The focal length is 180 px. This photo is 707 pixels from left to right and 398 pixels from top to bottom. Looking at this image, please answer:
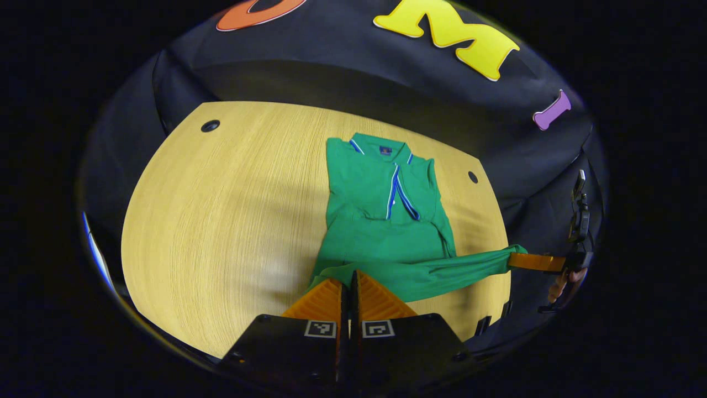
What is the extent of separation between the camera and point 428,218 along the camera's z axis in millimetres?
329

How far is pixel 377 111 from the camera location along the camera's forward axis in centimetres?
43.0

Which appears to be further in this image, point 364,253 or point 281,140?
point 281,140

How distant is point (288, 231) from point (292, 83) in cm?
40.2

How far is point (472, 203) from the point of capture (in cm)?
41.6

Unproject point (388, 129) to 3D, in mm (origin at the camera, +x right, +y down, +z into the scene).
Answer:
(104, -237, 465)

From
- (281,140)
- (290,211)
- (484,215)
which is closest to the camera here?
(290,211)

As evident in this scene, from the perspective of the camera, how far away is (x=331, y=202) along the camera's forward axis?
289mm

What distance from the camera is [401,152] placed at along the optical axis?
1.339 feet

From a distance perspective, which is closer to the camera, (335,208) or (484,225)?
(335,208)

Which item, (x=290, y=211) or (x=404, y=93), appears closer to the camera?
(x=290, y=211)

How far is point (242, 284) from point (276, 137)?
320 millimetres

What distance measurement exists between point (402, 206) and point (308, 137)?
0.259m

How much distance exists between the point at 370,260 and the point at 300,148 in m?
0.273

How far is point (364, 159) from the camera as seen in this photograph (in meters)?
0.360

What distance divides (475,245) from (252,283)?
46.7cm

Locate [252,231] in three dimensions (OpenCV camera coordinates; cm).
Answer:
(-14.9, 5.1, 22.8)

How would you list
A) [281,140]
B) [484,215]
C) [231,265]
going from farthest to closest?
[484,215]
[281,140]
[231,265]

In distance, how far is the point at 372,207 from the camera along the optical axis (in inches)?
12.11

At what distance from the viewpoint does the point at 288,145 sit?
328mm

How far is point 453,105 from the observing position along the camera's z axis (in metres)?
0.356

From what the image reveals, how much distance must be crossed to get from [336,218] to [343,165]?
0.124 m

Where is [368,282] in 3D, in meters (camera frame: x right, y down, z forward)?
(0.012, 0.074, 0.126)
